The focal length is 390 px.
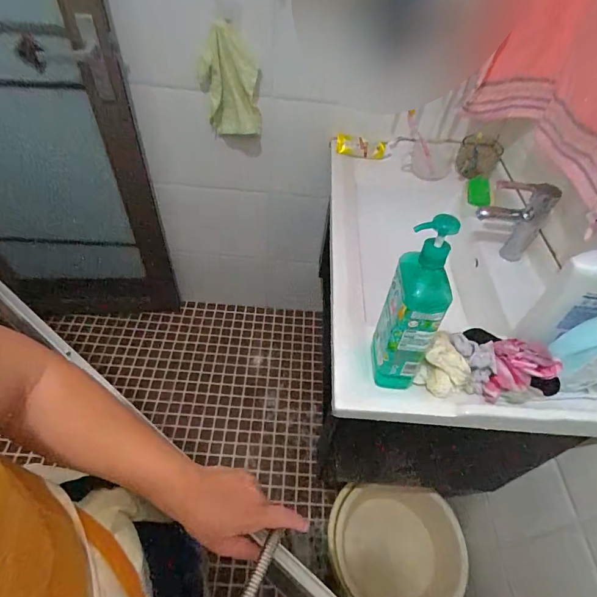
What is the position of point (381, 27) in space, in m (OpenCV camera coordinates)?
(0.144, -0.469, 0.667)

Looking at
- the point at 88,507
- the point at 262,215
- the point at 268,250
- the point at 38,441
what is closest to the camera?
the point at 38,441

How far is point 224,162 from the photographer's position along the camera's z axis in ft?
4.050

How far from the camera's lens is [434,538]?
109.0cm

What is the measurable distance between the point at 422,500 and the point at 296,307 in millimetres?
894

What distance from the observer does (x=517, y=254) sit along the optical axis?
2.856ft

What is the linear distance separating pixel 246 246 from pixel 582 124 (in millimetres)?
1170

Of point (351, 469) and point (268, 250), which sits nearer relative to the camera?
point (351, 469)

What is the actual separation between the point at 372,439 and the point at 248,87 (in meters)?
1.166

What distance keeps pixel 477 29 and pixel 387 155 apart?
379mm

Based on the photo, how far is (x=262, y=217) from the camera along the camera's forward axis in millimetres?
1464

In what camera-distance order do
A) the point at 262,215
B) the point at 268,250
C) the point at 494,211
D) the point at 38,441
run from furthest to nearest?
1. the point at 268,250
2. the point at 262,215
3. the point at 494,211
4. the point at 38,441

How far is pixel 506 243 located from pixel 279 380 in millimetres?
957

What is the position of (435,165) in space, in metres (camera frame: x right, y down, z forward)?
(0.398, -0.386, 1.123)

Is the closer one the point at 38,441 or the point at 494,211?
the point at 38,441

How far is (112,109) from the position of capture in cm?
106.7

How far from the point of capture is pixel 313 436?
1.368 metres

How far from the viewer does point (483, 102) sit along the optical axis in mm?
905

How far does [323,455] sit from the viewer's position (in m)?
1.325

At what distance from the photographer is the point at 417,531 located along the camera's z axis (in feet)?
3.679

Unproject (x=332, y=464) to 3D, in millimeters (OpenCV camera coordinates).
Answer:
(117, 563, 1306)

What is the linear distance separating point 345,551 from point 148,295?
4.079ft
